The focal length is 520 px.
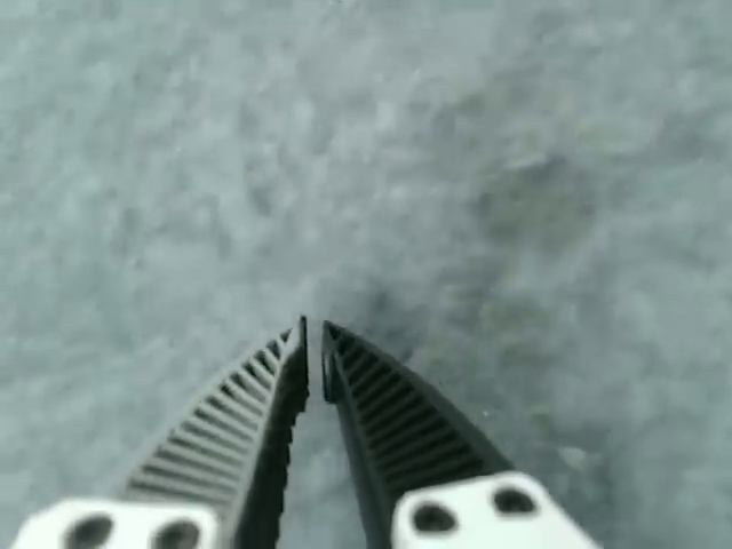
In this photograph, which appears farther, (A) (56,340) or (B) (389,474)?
(A) (56,340)

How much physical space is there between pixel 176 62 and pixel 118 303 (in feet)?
0.256

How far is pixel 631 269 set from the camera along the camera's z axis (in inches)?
5.88

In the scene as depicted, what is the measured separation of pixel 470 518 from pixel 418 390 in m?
0.033

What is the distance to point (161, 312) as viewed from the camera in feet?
0.486

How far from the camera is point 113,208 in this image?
154 mm

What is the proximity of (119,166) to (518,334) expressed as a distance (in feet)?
0.422

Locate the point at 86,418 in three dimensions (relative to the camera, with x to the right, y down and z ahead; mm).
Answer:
(-76, 38, 142)

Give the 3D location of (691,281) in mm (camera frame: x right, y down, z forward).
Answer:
(94, 1, 148)

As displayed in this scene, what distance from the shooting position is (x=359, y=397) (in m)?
0.103

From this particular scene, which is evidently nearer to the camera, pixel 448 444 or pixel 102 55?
pixel 448 444

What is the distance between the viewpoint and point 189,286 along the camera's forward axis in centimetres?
14.9

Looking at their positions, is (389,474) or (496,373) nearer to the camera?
(389,474)

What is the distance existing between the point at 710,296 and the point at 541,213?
52 mm

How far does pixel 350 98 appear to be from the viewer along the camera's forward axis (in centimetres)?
16.1

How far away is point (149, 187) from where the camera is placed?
0.156 metres

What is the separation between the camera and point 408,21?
0.546 feet

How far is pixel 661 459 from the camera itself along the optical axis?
0.140m

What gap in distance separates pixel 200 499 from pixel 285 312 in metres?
0.073

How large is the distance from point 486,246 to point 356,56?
0.239ft

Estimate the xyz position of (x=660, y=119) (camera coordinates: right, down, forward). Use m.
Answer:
(0.091, -0.049, 0.159)
